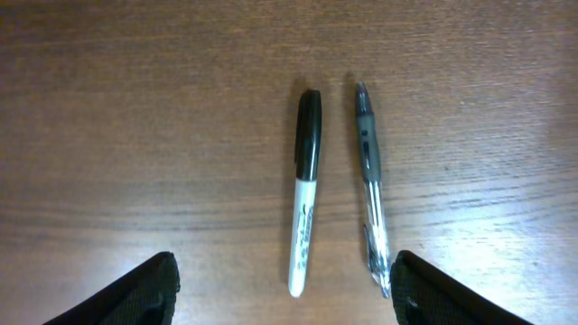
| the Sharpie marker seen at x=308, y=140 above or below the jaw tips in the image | Above |
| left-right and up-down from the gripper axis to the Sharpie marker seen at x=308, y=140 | Right 11 millimeters and up 12 millimeters |
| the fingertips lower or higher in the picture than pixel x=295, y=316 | Higher |
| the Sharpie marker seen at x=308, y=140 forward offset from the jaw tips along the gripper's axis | 81 millimeters |
